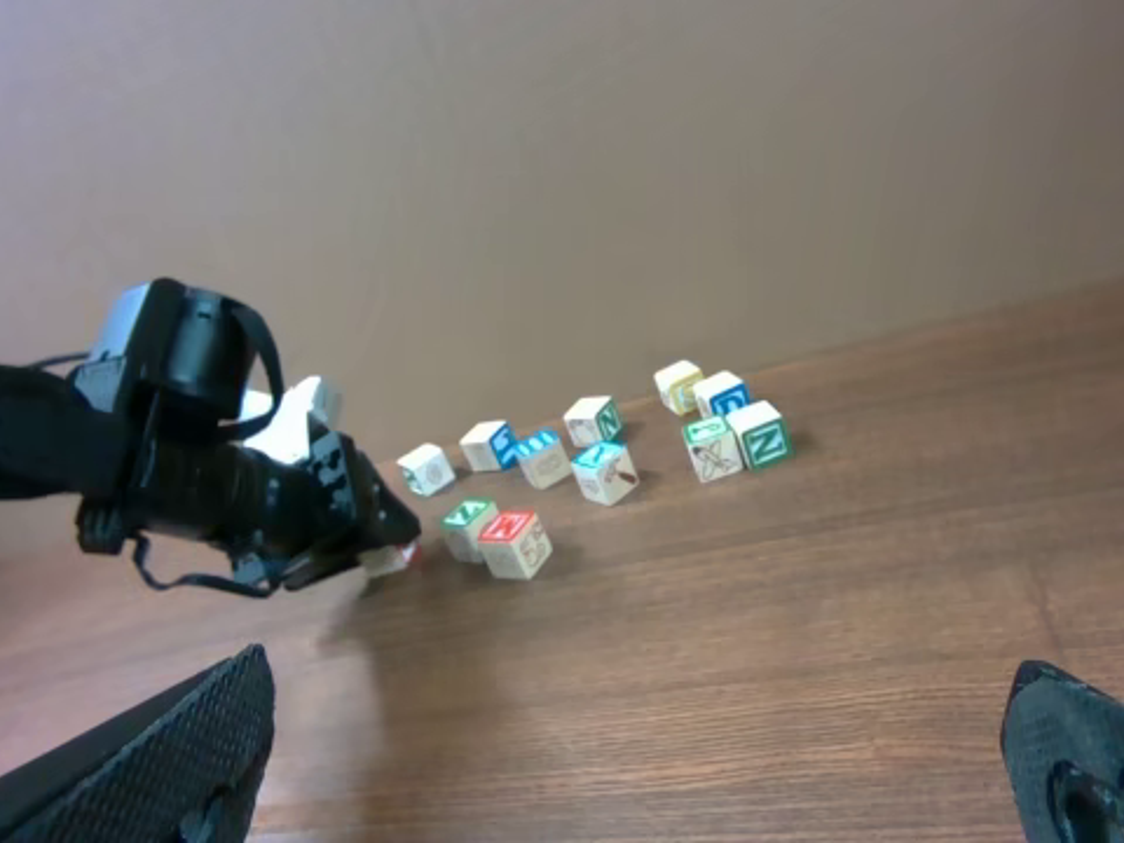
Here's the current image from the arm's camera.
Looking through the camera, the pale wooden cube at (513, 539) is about 45.5 centimetres away.
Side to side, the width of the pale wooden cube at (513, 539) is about 4.3 centimetres.
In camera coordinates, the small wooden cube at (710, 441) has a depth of 48.5 centimetres.
